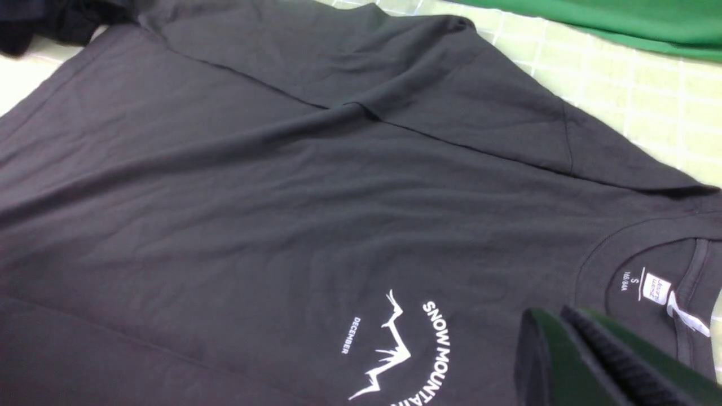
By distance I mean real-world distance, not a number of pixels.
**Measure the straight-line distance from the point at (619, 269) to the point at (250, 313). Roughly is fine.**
Somewhere around 291 millimeters.

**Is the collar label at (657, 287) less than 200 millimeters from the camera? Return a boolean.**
False

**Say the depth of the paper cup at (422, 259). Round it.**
This photo doesn't show any paper cup.

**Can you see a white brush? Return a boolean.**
False

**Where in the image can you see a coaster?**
There isn't a coaster in this view.

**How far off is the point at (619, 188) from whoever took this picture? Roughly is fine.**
Its depth is about 452 millimeters.

